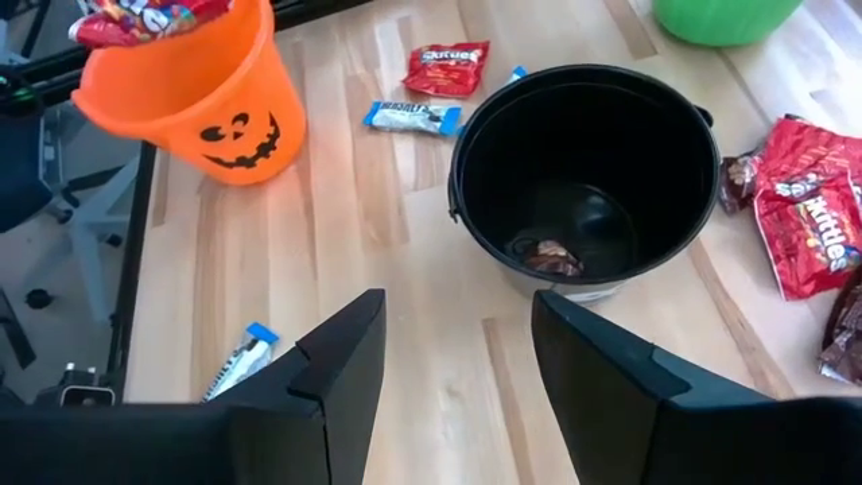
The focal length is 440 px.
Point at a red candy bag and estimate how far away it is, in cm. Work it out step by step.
Location: (447, 66)
Endpoints: (408, 70), (481, 70)
Size in the image = 481 - 408 = 73 px
Physical size ~ 7.6 cm
Depth = focal length * physical size / size in the image = 440 * 7.6 / 73 = 45.8 cm
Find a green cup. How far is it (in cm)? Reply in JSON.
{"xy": [710, 22], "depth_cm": 36.3}
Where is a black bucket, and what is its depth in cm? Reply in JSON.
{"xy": [585, 159], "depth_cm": 34.3}
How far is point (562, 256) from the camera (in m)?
0.275
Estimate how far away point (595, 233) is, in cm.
34.7
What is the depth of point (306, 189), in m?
0.430
